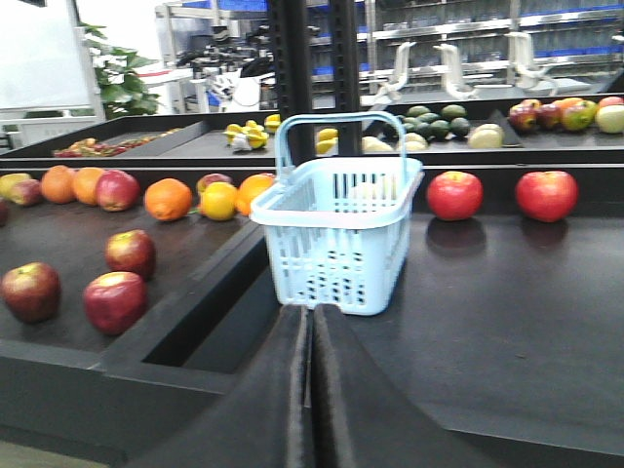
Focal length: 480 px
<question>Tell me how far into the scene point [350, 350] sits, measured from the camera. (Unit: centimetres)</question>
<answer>9.2 centimetres</answer>
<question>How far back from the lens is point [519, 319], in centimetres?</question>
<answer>59.7 centimetres</answer>
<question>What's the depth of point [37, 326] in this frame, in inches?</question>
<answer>27.1 inches</answer>
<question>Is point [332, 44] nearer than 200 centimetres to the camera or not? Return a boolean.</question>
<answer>True</answer>
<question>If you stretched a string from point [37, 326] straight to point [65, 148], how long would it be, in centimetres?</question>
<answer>135.7 centimetres</answer>
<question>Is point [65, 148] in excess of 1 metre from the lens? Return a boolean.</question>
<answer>True</answer>
